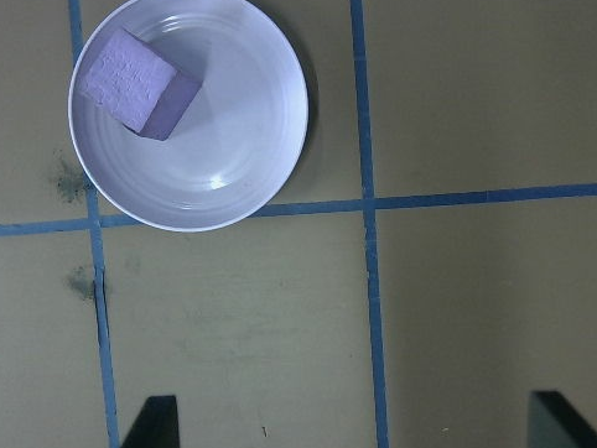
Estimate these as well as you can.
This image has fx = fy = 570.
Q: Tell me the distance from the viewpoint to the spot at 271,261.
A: 19.6 inches
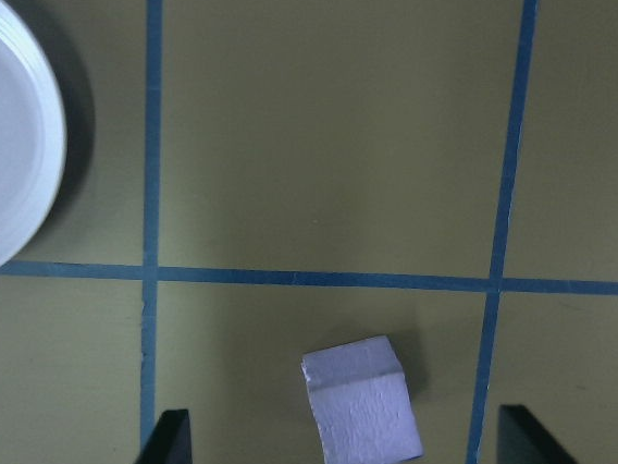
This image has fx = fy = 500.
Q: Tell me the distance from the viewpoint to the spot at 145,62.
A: 12.2 inches
